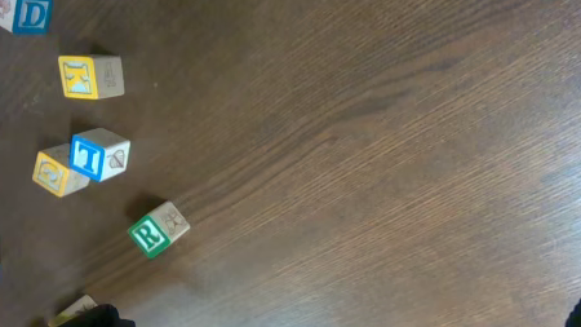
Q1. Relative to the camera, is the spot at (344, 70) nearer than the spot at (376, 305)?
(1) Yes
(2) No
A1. 1

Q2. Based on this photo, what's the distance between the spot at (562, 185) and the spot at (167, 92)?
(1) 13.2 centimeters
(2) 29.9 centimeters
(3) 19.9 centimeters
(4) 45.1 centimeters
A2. 2

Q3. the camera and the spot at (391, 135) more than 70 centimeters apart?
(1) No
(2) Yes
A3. 1

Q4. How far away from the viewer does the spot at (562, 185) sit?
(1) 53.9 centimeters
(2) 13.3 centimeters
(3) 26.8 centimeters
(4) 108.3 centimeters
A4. 3

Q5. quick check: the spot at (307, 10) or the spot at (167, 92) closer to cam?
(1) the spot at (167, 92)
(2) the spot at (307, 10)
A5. 2

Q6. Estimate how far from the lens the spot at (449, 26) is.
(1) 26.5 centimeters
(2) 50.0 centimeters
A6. 1

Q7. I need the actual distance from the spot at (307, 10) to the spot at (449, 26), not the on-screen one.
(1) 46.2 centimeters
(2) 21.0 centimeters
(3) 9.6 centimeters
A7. 3

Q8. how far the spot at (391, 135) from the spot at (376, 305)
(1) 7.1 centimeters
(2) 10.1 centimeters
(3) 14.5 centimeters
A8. 3

